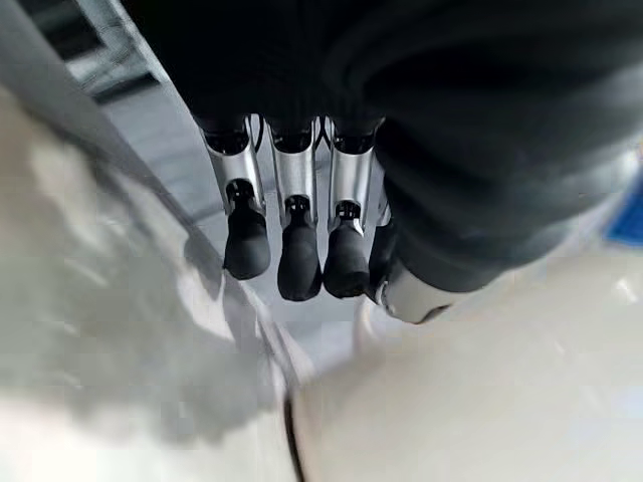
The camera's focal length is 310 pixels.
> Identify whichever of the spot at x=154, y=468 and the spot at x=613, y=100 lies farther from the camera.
The spot at x=154, y=468.
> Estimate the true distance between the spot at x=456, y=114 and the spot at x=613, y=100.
2.0 cm.
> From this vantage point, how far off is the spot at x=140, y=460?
7.4 cm.
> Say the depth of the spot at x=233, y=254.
12.2 cm.
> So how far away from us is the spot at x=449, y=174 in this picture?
6.0 cm.
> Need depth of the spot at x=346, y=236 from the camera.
13.8 cm.
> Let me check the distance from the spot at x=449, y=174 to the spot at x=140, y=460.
9.3 cm.
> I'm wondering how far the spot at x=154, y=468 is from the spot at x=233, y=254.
7.0 cm.
